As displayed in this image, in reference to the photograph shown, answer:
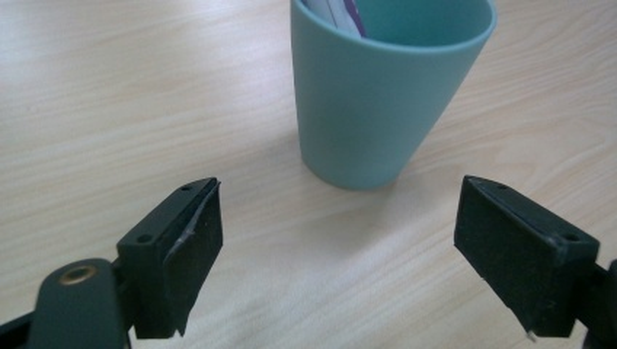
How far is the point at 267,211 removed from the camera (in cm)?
18.1

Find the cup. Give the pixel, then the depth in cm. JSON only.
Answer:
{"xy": [386, 87], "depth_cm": 12.1}

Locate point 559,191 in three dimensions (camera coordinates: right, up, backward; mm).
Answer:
(165, -11, -206)

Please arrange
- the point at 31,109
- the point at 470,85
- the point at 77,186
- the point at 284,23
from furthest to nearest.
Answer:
the point at 284,23
the point at 470,85
the point at 31,109
the point at 77,186

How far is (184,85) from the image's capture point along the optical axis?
0.24 meters

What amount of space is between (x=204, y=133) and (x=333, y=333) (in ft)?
0.48

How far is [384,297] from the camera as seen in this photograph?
15.8 cm

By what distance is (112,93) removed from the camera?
0.23 meters

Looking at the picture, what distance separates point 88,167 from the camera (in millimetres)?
190

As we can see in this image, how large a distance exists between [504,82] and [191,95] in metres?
0.26

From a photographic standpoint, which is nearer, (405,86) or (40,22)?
(405,86)

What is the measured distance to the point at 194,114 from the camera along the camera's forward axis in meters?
0.22

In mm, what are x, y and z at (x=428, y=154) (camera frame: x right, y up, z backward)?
(82, 14, -215)

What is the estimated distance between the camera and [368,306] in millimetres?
155

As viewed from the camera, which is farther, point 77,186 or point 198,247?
point 77,186

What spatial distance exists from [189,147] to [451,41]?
0.16 metres

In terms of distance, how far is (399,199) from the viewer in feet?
0.63

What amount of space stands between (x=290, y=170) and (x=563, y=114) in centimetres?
22.5
